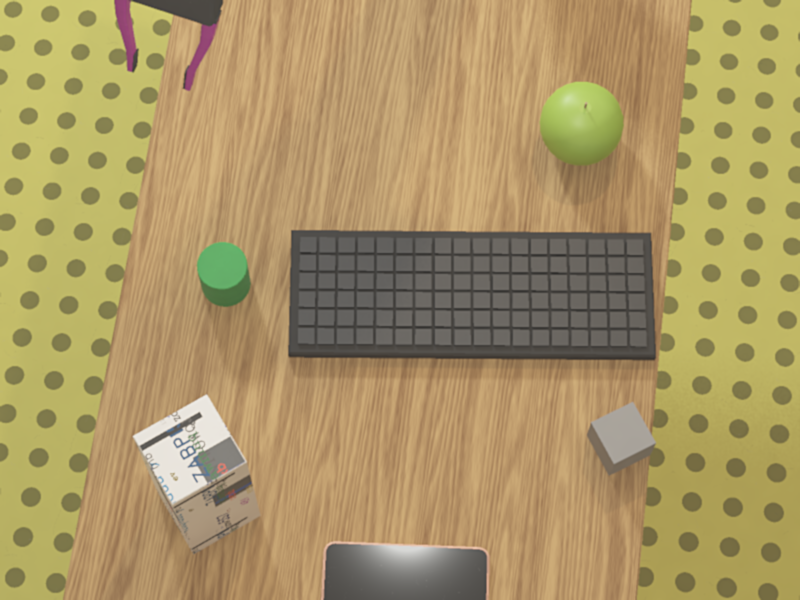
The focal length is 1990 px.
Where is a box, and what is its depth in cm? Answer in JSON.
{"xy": [199, 473], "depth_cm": 170.4}
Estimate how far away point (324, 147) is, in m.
2.02
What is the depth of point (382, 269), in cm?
196.2
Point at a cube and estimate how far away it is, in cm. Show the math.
Location: (620, 438)
Edge pixels: (595, 451), (646, 426)
Span in pixels = √((646 − 595)² + (451 − 426)²) = 57 px
Physical span ≈ 5.6 cm
Distance from the camera = focal length × physical span ÷ span in pixels = 1990 × 5.6 ÷ 57 = 195.5 cm
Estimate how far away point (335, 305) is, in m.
1.95
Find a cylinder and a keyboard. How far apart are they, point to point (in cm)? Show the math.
Cylinder: pixel (223, 274), depth ≈ 192.1 cm
Keyboard: pixel (471, 295), depth ≈ 195.7 cm
Gap across the image ≈ 24.1 cm
Depth gap = 195.7 − 192.1 = 3.6 cm
Straight-line distance = √(gap across the image² + depth gap²) = √(24.1² + 3.6²) = 24.4 cm
